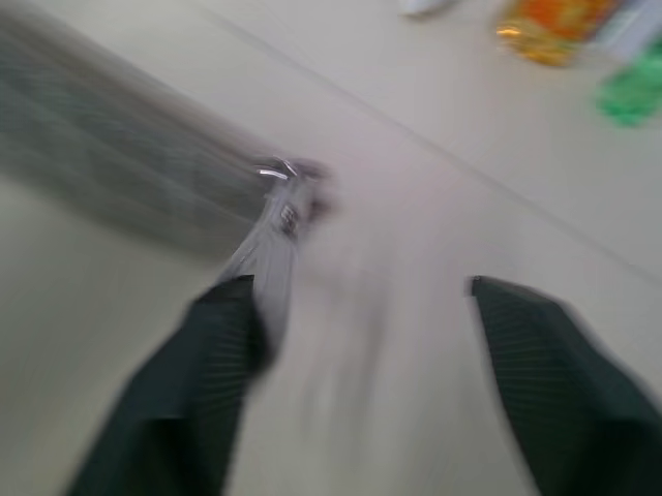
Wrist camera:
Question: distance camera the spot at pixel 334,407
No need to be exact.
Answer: 18 cm

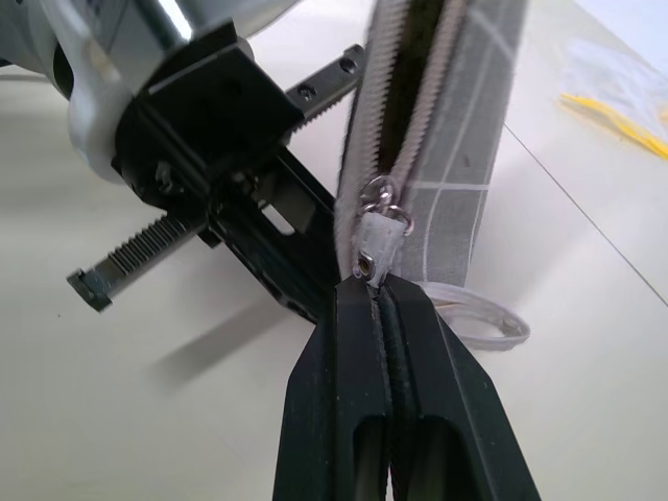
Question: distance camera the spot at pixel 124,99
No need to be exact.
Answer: 10 cm

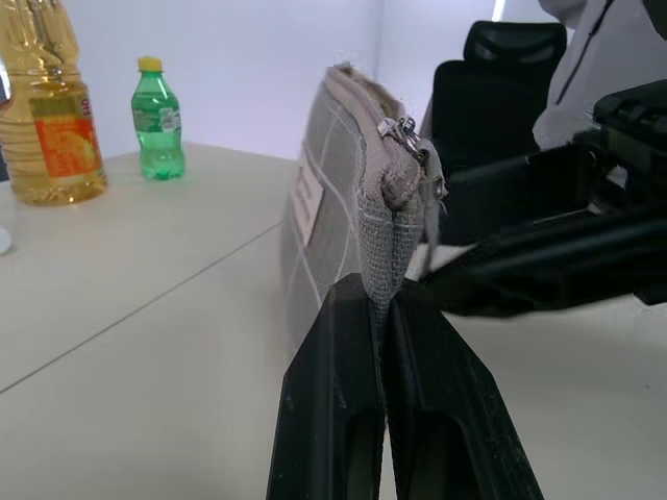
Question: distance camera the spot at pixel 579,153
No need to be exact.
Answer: 14 cm

